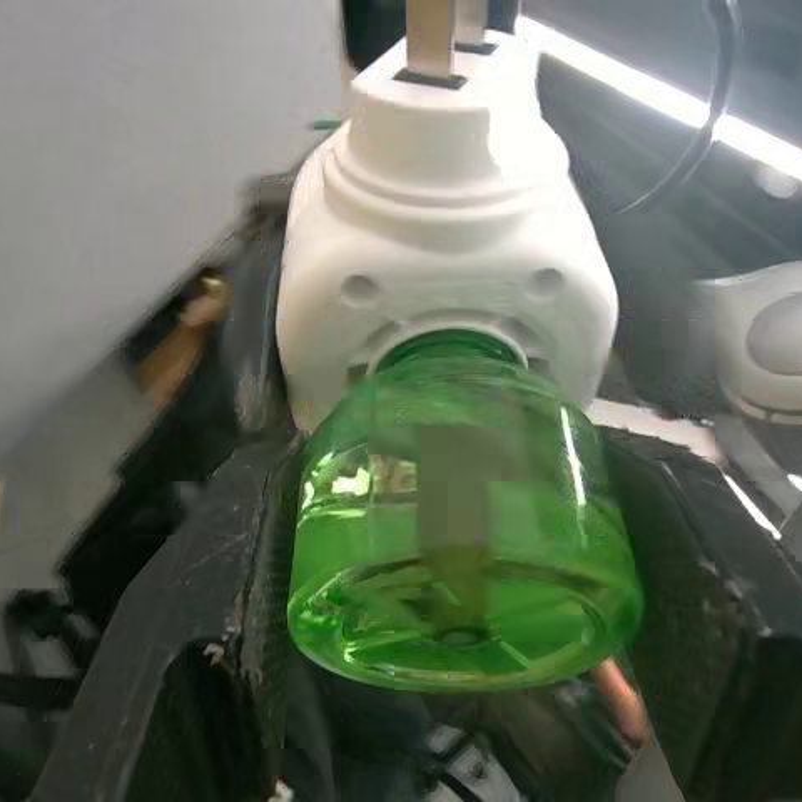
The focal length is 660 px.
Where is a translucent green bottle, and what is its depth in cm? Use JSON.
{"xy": [463, 558], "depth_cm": 7.1}
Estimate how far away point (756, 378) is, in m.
0.272
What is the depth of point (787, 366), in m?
0.263
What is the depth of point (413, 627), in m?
0.080
